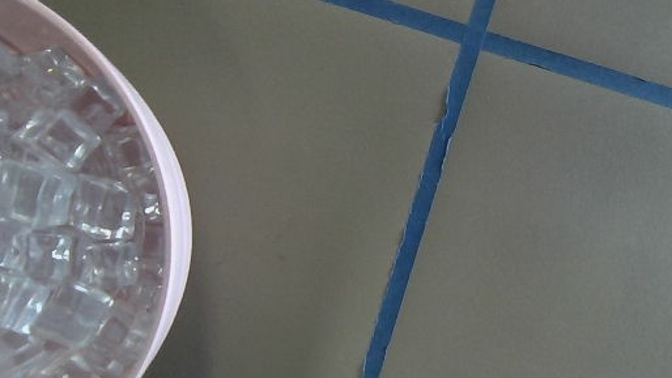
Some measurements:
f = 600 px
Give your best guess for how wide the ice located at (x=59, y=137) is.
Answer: 2.9 centimeters
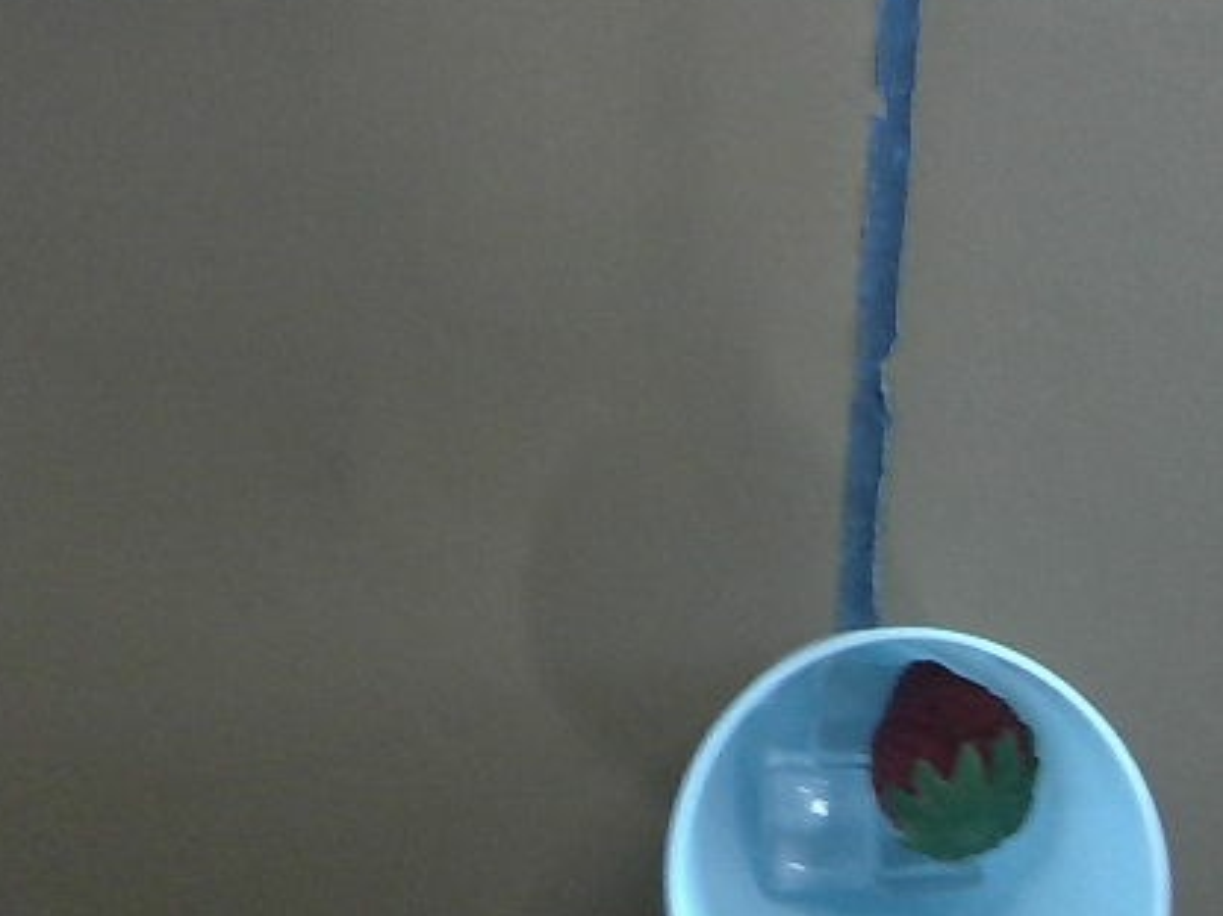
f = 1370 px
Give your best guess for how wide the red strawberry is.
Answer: 3.2 centimeters
